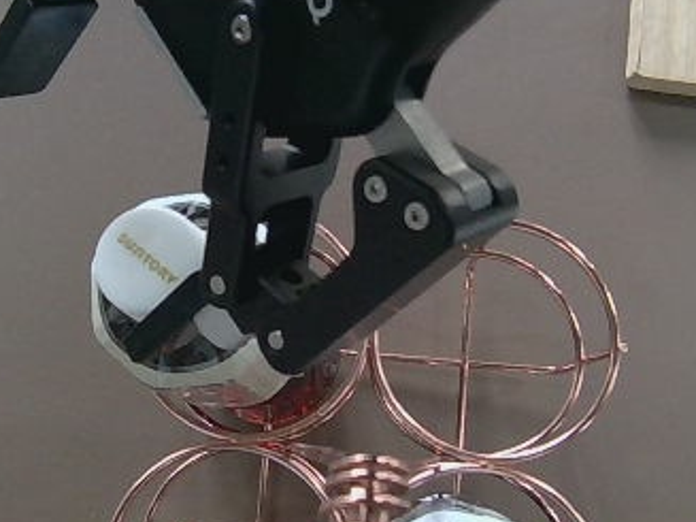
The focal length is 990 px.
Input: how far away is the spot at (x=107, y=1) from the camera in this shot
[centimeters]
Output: 49.7 cm.
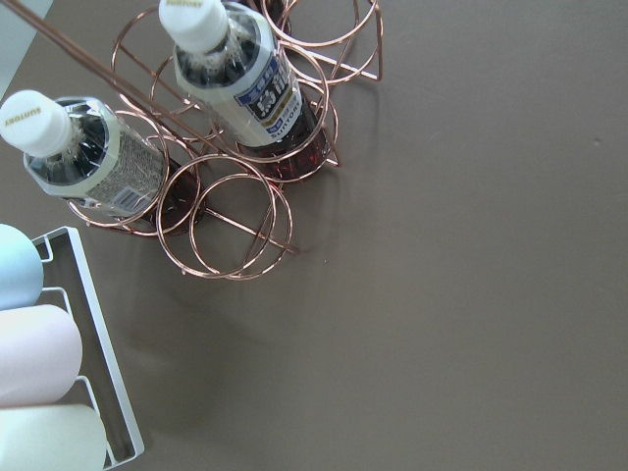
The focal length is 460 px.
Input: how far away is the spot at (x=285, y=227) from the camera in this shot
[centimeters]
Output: 42.5 cm.
